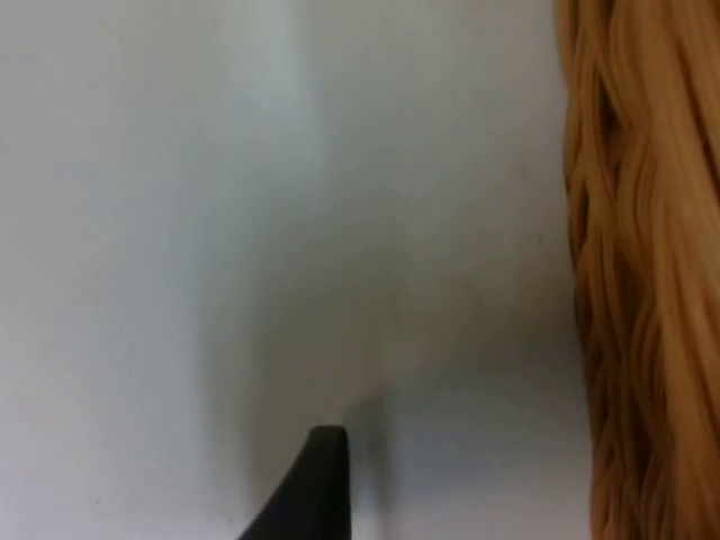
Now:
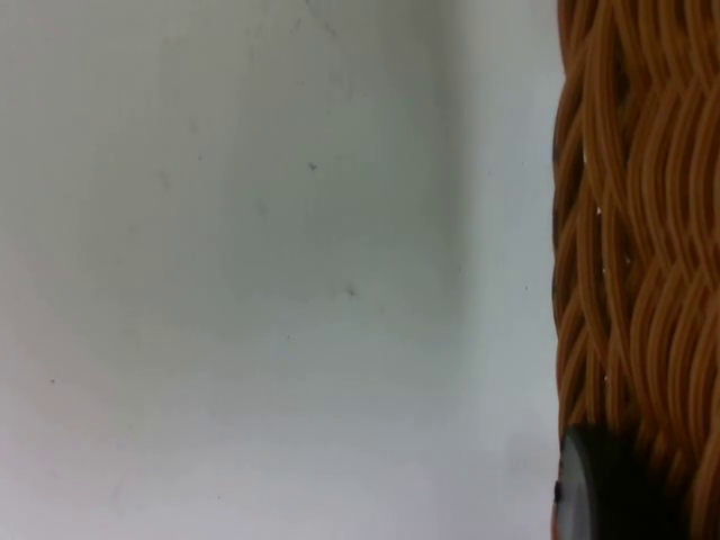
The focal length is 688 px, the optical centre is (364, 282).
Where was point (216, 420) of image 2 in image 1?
out of view
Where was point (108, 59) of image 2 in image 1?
[337, 31]
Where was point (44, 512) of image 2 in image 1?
out of view
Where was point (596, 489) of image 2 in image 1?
on the gripper
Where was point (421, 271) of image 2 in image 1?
out of view
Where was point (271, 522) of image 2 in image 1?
out of view
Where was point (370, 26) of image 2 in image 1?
out of view
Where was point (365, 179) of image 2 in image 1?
out of view
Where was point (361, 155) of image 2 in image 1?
out of view
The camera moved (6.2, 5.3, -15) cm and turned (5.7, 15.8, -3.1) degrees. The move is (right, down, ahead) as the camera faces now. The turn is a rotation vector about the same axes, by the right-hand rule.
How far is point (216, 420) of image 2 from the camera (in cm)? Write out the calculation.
In image 1: out of view, so can't triangulate
Estimated depth ≈ 28.8 cm
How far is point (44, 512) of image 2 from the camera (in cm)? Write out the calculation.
In image 1: out of view, so can't triangulate
Estimated depth ≈ 25.7 cm
